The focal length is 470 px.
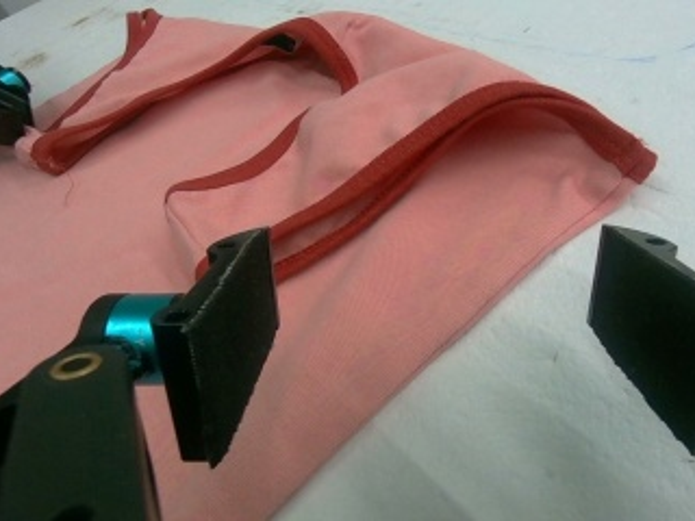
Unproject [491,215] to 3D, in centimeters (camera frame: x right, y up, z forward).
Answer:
(4.7, 1.4, 15.0)

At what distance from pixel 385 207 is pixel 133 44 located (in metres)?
0.228

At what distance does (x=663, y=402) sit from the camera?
7.5 centimetres

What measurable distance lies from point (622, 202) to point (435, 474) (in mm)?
100

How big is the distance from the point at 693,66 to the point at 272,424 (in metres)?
0.201

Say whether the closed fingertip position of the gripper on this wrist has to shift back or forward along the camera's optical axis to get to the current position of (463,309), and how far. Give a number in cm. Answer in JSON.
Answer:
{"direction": "forward", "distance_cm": 2.1}

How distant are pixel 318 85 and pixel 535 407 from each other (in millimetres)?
176

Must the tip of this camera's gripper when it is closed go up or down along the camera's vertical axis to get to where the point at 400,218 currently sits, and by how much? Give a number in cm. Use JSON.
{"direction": "up", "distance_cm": 2.3}

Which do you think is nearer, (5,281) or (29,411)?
(29,411)

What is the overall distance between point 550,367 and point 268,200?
0.115m

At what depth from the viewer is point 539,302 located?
12.8 centimetres

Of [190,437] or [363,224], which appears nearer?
[190,437]

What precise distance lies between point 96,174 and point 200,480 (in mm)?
175

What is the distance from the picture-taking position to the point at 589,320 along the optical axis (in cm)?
10.8

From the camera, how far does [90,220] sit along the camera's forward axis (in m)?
0.213

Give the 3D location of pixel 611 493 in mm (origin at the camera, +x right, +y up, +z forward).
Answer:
(56, -50, 95)

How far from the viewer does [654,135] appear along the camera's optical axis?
0.155 metres

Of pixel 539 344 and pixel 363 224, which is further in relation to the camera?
pixel 363 224

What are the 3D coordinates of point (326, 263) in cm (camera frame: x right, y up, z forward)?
(-0.7, -0.1, 15.9)

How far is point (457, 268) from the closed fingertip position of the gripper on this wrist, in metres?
0.035

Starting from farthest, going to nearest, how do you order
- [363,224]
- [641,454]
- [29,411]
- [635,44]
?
[635,44]
[363,224]
[641,454]
[29,411]

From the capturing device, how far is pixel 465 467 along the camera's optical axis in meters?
0.107

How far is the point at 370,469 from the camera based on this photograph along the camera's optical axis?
113 mm

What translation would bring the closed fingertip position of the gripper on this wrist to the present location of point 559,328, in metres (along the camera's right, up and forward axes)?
(0.039, -0.010, 0.010)

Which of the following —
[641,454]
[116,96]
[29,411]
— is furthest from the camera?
[116,96]

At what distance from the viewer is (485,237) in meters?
0.145

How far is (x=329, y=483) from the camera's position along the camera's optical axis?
114 mm
